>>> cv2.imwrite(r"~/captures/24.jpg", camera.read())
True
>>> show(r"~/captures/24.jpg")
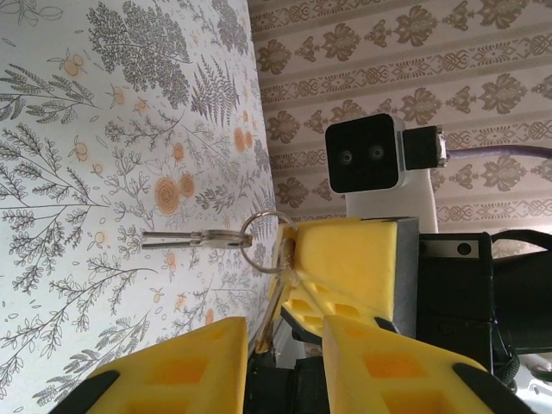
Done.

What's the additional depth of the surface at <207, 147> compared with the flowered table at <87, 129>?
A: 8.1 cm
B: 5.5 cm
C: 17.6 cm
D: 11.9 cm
C
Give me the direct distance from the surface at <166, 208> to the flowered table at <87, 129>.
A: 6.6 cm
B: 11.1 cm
B
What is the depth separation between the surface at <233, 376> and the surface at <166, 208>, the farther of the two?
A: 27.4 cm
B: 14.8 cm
A
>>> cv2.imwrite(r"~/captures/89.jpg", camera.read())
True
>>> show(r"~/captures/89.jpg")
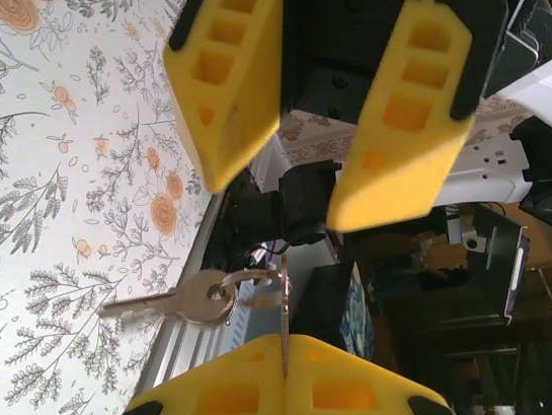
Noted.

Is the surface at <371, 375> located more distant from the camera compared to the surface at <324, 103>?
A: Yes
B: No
B
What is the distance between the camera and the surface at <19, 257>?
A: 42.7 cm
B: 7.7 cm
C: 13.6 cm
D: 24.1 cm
D
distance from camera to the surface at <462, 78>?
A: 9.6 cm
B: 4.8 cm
A
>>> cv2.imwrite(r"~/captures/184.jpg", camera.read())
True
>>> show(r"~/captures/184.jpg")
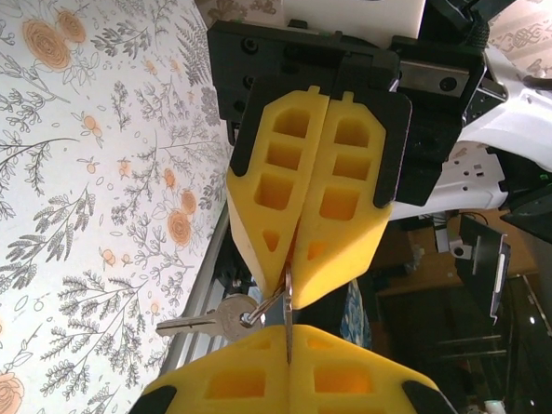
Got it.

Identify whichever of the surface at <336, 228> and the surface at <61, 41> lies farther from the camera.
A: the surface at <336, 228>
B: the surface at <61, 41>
B
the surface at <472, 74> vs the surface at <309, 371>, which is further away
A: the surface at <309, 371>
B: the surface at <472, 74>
B
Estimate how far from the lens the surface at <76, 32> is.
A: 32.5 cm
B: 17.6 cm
A
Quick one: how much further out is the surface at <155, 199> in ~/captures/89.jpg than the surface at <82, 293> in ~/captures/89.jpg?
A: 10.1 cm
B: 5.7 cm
A
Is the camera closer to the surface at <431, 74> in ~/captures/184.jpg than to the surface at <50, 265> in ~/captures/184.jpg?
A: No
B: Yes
B
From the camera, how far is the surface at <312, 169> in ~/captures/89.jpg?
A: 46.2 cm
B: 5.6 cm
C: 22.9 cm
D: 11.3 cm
A
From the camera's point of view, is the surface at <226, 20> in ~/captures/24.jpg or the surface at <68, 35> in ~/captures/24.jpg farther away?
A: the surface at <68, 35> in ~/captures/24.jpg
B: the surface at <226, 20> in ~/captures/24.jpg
B
